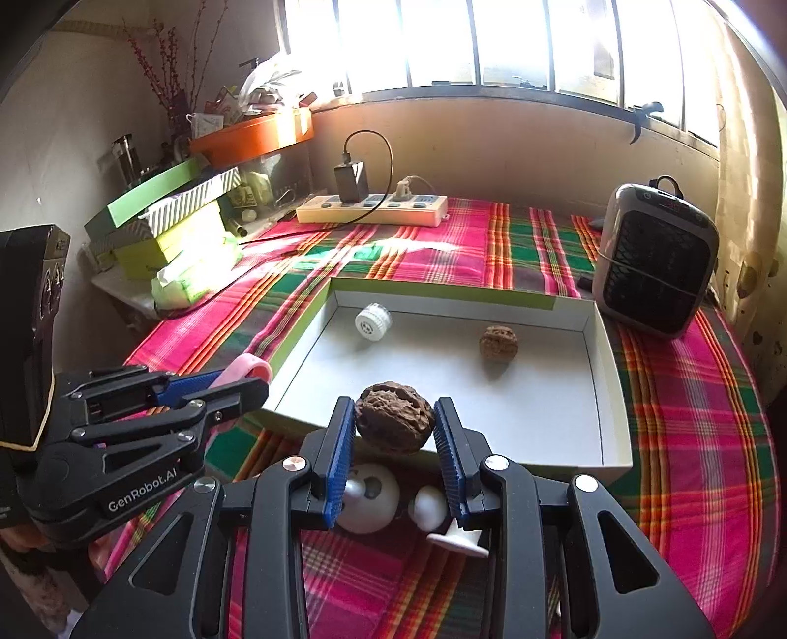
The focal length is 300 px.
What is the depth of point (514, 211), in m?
0.449
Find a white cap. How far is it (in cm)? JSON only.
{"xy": [373, 321], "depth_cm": 23.9}
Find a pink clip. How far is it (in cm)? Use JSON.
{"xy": [245, 367], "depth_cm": 15.7}
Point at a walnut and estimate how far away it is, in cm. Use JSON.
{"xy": [498, 341], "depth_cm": 21.3}
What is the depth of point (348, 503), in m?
0.142
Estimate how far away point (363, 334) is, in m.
0.255
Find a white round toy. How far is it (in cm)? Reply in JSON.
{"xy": [369, 497], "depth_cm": 14.2}
